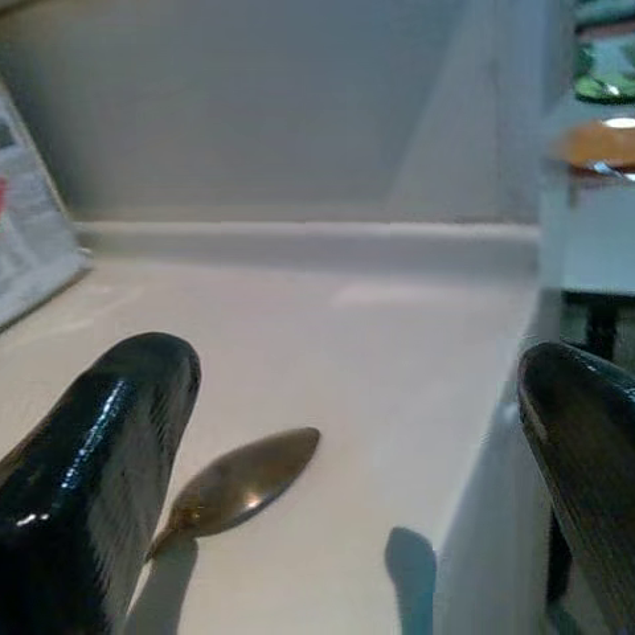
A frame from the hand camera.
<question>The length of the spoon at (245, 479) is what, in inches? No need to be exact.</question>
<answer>approx. 3in</answer>
